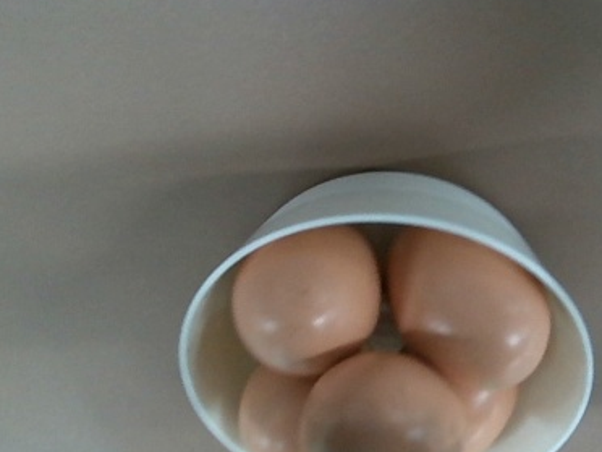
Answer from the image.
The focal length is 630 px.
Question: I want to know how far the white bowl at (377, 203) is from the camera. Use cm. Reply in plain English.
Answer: In camera coordinates, the white bowl at (377, 203) has a depth of 16.1 centimetres.

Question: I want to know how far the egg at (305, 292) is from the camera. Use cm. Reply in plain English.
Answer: In camera coordinates, the egg at (305, 292) has a depth of 16.2 centimetres.

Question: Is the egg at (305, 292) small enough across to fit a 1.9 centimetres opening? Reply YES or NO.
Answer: NO

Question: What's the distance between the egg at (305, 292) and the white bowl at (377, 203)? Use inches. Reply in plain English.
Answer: The egg at (305, 292) and the white bowl at (377, 203) are 1.2 inches apart.

